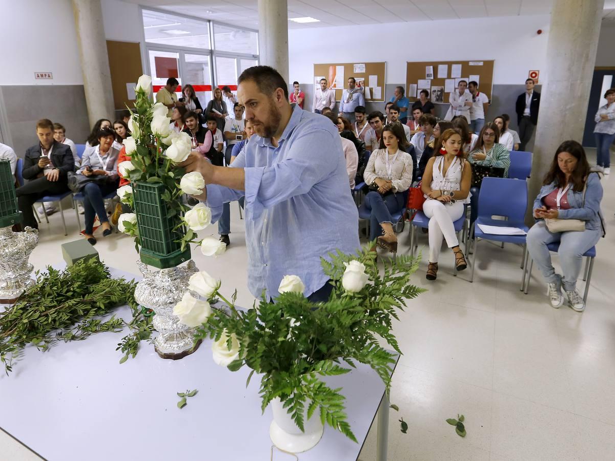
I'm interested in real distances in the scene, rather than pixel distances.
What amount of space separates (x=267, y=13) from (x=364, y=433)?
21.1 ft

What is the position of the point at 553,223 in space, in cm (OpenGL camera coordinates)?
(194, 6, -360)

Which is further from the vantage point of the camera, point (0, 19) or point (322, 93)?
point (322, 93)

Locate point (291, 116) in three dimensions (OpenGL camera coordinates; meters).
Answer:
(-0.07, 0.46, -1.78)

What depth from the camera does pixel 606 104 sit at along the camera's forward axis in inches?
352

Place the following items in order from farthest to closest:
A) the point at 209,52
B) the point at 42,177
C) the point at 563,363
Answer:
the point at 209,52 > the point at 42,177 > the point at 563,363

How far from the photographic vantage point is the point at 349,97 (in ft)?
39.6

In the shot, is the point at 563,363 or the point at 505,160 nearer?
the point at 563,363

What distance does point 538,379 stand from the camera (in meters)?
2.72

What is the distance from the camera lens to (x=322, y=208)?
176 cm

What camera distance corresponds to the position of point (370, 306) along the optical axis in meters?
1.12

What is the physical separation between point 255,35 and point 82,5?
6426mm

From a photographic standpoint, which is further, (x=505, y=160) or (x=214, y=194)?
(x=505, y=160)

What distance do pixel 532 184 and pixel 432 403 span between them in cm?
346

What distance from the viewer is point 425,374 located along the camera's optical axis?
2.74 metres

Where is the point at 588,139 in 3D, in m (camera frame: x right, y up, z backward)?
(7.81, 2.54, -12.71)

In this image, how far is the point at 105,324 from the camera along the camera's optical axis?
5.55 feet

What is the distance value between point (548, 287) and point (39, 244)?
212 inches

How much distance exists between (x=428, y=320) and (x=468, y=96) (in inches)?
346

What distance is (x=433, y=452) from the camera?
216cm

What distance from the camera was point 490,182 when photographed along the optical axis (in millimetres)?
4238

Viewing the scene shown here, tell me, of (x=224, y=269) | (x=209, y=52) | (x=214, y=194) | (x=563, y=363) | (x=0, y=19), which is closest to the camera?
(x=214, y=194)

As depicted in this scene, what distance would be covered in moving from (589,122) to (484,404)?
12999 millimetres
